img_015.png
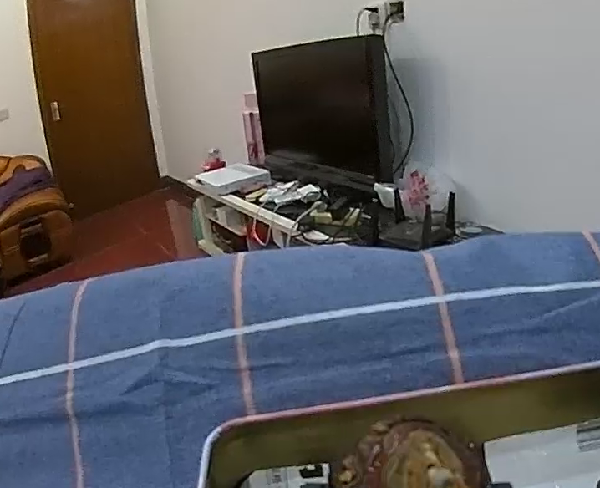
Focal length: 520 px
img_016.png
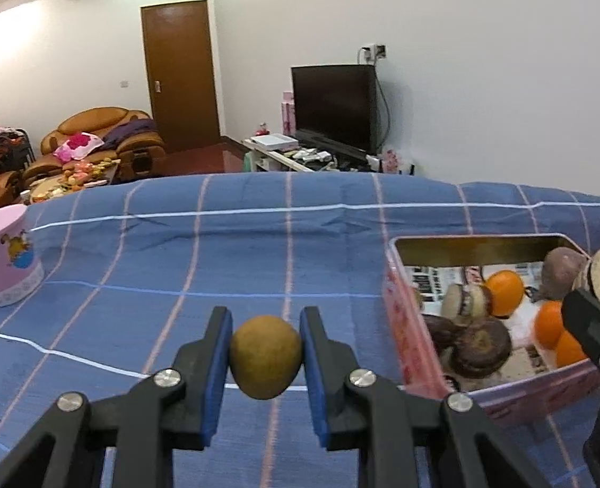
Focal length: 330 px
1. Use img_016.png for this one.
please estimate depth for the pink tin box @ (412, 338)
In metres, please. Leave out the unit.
0.18
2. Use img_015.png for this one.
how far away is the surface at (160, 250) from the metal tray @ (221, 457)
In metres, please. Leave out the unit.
2.92
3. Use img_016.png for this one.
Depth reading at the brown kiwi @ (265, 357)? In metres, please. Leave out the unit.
0.10
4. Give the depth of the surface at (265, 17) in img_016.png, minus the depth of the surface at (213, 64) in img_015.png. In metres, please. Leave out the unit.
-0.52
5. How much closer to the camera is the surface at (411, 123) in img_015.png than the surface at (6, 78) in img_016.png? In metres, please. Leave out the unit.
0.89
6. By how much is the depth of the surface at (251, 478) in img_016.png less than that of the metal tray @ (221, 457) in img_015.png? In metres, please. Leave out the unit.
0.03
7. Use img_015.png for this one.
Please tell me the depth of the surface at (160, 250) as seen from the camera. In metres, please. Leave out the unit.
2.97
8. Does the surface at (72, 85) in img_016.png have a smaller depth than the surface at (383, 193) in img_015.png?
No
